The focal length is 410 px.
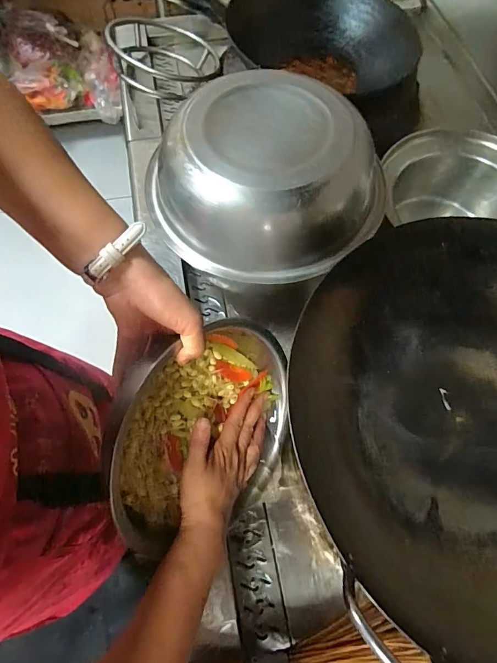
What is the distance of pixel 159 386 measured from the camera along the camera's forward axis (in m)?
0.43

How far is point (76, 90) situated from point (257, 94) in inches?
53.74

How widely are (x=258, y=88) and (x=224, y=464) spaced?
48.0 cm

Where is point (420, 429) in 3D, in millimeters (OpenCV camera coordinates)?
(217, 123, 514)

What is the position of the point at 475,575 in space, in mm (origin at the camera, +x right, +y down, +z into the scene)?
(243, 262, 438)

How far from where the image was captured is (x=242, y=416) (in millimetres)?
464

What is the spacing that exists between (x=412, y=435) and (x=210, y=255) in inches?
13.68

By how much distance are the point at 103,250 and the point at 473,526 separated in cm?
49.4

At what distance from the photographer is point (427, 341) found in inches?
21.66

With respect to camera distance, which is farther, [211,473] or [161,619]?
[211,473]

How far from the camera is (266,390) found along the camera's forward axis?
0.50 meters

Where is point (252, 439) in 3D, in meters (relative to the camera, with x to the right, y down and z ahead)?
(0.005, 0.127, 0.479)

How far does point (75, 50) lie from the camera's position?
1546mm

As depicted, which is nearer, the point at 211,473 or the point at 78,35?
the point at 211,473

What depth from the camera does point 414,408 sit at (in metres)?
0.52

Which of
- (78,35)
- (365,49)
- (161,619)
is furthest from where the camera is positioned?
(78,35)

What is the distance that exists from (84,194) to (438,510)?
0.49 metres

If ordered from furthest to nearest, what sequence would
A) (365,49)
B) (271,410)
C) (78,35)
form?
(78,35)
(365,49)
(271,410)

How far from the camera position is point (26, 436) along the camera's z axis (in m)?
0.36

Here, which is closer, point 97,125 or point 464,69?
point 464,69

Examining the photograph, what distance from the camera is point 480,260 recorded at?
0.55 meters

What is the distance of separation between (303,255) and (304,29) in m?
0.65

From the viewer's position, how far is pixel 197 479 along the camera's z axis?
1.366ft
